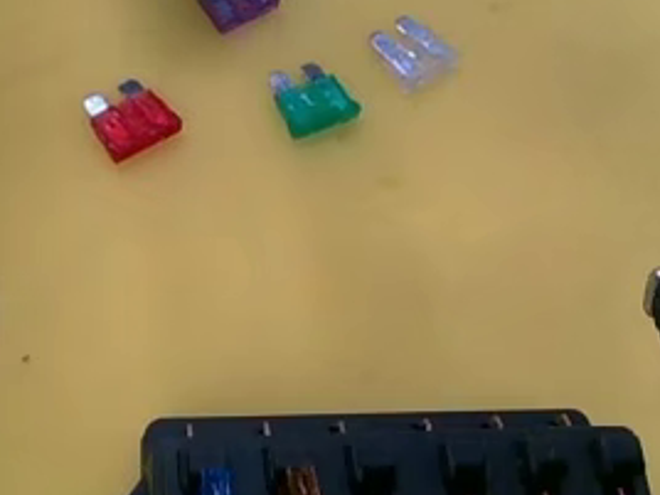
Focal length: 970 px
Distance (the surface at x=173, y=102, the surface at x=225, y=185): 25 millimeters
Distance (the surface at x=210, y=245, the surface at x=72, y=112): 45 millimeters
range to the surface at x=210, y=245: 214 millimeters
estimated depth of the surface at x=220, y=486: 163 millimeters
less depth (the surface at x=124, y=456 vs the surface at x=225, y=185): the surface at x=124, y=456
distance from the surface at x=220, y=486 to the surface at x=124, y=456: 35 millimeters
